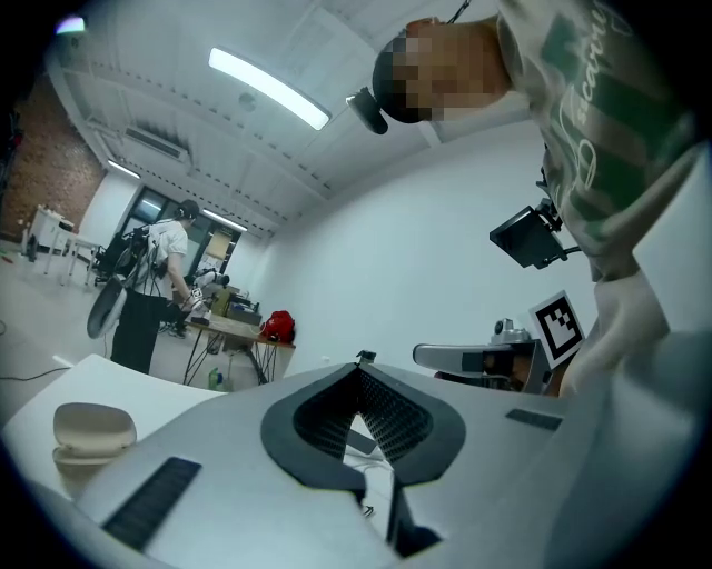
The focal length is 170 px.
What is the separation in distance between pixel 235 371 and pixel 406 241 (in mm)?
2559

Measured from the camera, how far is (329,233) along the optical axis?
1.971 metres

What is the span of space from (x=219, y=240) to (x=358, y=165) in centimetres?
425.4

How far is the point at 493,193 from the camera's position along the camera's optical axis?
0.737 metres

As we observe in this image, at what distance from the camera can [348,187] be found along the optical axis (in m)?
2.157

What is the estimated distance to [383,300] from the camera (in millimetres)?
1059

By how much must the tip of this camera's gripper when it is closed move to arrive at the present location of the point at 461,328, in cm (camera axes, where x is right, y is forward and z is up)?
(47.9, 56.4, -15.4)

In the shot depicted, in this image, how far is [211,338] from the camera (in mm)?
2024

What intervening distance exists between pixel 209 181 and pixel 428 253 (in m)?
4.333

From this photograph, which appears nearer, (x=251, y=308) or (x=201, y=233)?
(x=251, y=308)

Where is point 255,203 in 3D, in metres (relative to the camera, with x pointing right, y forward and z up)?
(-2.221, 3.291, 1.789)

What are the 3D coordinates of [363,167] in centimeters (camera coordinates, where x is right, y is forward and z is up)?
(12.4, 190.9, 148.6)

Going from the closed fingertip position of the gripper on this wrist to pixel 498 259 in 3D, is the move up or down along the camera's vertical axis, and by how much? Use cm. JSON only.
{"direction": "up", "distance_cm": 16.3}

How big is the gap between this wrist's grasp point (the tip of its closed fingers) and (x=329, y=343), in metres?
1.232

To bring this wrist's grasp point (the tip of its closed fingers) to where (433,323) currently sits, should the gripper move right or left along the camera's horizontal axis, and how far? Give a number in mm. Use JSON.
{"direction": "right", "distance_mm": 387}

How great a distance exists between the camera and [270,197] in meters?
3.025

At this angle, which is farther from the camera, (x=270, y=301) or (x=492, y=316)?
(x=270, y=301)

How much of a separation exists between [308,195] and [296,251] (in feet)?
3.573

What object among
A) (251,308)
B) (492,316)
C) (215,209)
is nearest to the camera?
(492,316)

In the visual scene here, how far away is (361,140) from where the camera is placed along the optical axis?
1543mm

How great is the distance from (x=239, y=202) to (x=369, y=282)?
11.965 ft

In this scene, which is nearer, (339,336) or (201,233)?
(339,336)

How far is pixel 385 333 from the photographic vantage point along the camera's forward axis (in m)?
0.950

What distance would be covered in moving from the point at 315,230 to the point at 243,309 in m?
1.771

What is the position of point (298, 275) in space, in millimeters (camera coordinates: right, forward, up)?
(-721, 2148, 101)

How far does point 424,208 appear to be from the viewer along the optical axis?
1.084 meters

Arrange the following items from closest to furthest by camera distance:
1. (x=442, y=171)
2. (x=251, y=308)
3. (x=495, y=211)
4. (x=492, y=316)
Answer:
(x=492, y=316)
(x=495, y=211)
(x=442, y=171)
(x=251, y=308)
